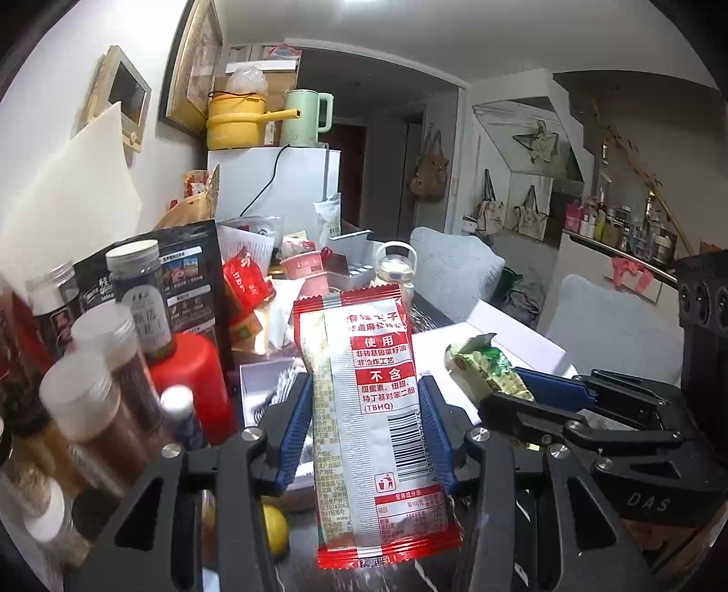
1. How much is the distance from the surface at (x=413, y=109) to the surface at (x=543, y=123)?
4.4 feet
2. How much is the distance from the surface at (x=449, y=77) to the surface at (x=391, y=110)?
4.9 feet
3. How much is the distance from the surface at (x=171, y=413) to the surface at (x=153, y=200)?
2.1 feet
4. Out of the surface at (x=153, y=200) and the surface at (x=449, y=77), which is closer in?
the surface at (x=153, y=200)
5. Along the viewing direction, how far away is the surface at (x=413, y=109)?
7.7 feet
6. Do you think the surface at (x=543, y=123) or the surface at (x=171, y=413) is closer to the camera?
the surface at (x=171, y=413)
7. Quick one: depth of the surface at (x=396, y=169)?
10.2 feet
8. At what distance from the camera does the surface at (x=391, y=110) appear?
9.0 feet
